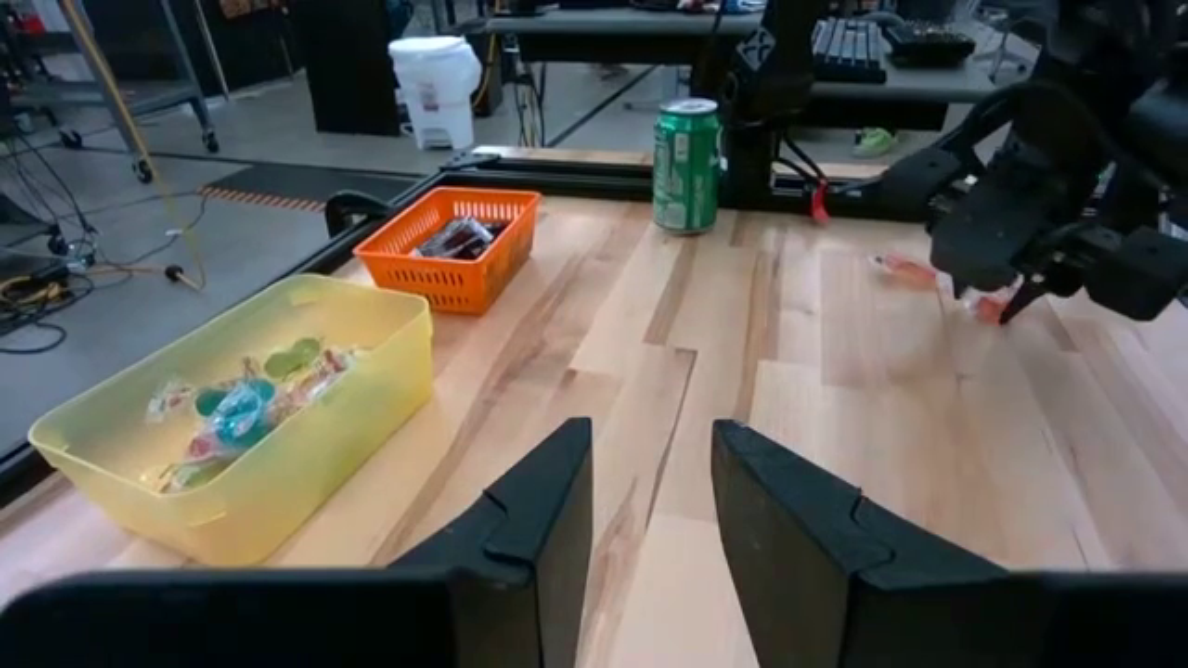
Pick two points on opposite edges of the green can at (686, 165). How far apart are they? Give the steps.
True size ~ 6.1 cm
Edges: (654, 164), (717, 167)
Apparent size = sqrt((717 - 654)**2 + (167 - 164)**2) = 63 px
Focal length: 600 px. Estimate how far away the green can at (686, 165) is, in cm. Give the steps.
Distance from the camera = focal length * true size / apparent size = 600 * 6.1 / 63 = 58.1 cm
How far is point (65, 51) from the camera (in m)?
3.888
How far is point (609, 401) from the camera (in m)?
0.404
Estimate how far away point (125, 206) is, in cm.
333.6
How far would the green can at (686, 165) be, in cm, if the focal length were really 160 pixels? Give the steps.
Distance from the camera = focal length * true size / apparent size = 160 * 6.1 / 63 = 15.5 cm
